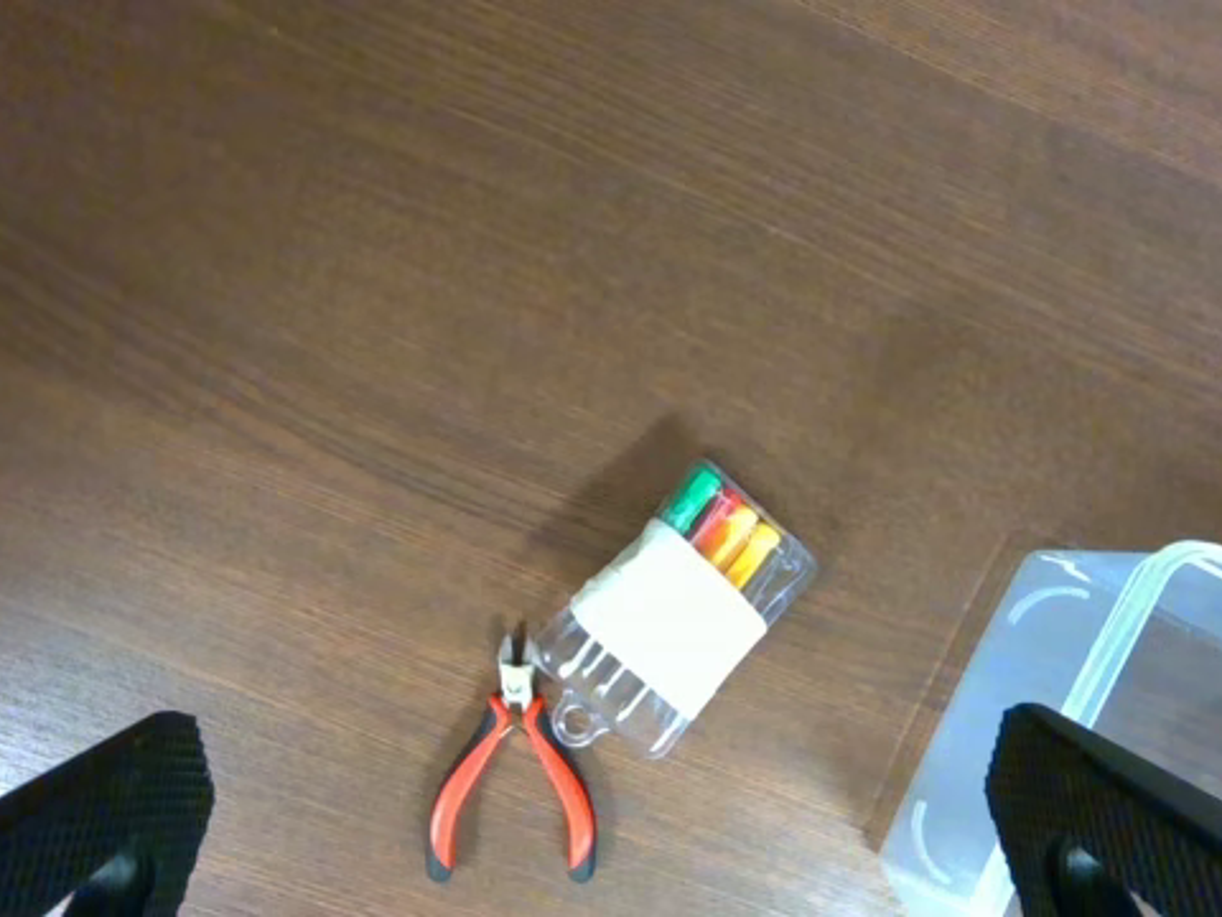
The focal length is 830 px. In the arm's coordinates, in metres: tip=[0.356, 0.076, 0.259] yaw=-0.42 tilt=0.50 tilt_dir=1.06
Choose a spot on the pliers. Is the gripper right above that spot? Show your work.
Pliers: at (515, 701)
Spot straight below the gripper: (572, 564)
Offset right in the image ~ -0.024 m
Offset up in the image ~ -0.058 m
Image right, in the arm's axes = (cos(yaw), sin(yaw)) = (cos(-0.42), sin(-0.42)) = (0.913, -0.408)
Image up, in the arm's axes = (-sin(yaw), cos(yaw)) = (0.408, 0.913)
Move = offset right * image right + offset up * image up = -0.024 * (0.913, -0.408) + (-0.058) * (0.408, 0.913) = (-0.046, -0.043) m
Goal = tip + move = (0.356, 0.076) + (-0.046, -0.043) = (0.310, 0.033) m
Distance to move = sqrt((-0.046)**2 + (-0.043)**2) = 0.063 m
Lined up (within 0.02 m)? 0.063 >= 0.02, so no
